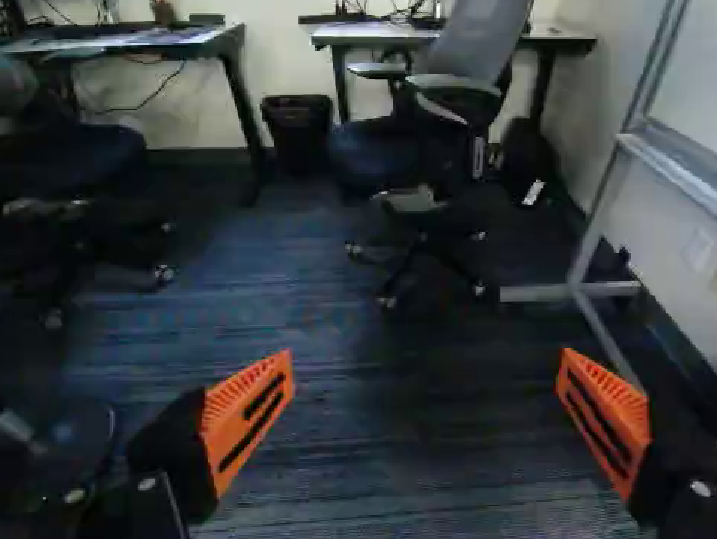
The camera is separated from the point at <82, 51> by 1.5 m.
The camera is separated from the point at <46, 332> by 1.4 m.
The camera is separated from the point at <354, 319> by 1.3 m.
